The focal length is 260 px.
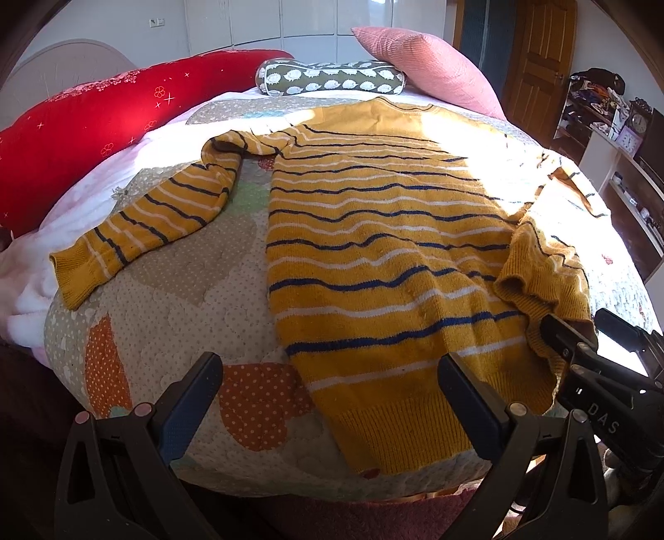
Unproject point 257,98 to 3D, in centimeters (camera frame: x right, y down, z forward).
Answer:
(-17.5, -43.6, 48.4)

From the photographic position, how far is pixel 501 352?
4.89 inches

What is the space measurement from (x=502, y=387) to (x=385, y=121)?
15.72 inches

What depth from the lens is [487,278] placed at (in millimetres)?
165

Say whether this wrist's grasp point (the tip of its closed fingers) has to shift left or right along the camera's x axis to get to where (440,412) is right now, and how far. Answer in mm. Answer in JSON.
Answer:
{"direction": "right", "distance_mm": 58}

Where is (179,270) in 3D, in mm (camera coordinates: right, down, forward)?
(-118, -8, 176)

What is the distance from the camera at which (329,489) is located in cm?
12.5

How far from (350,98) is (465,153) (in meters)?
0.361

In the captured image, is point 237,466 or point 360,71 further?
point 360,71

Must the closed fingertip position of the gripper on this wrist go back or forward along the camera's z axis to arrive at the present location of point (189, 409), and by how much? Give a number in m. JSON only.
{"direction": "back", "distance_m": 0.058}

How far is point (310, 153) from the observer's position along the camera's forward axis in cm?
29.4

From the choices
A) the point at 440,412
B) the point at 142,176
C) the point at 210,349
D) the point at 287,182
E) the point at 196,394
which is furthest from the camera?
the point at 142,176

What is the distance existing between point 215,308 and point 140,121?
61.0 centimetres

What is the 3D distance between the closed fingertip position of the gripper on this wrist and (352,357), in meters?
0.014

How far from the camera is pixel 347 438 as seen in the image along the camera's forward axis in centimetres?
11.3

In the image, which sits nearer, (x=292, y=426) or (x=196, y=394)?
(x=196, y=394)

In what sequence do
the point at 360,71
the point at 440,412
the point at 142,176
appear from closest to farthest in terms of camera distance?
1. the point at 440,412
2. the point at 142,176
3. the point at 360,71

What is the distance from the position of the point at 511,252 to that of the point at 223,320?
21.5 cm

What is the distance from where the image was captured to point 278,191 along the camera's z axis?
233mm

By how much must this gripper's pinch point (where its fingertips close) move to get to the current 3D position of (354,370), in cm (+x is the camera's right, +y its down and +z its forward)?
(1.3, 1.3, -0.1)

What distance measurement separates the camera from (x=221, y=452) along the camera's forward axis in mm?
115

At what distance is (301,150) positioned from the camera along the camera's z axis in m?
0.301

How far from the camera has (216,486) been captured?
0.109 metres

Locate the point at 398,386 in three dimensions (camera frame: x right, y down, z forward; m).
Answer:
(0.036, 0.056, 0.123)

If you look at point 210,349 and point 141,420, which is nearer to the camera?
point 141,420

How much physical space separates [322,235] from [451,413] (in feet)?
0.514

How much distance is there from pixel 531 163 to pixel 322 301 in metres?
0.422
